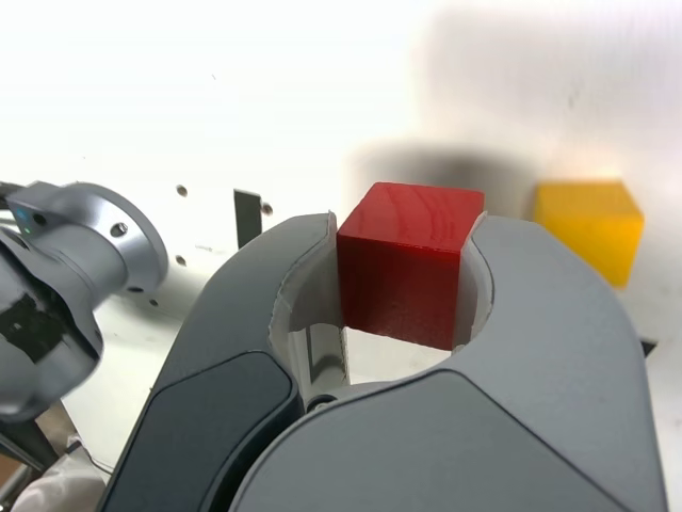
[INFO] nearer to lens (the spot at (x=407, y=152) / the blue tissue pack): can't see any blue tissue pack
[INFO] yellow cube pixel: (x=589, y=225)
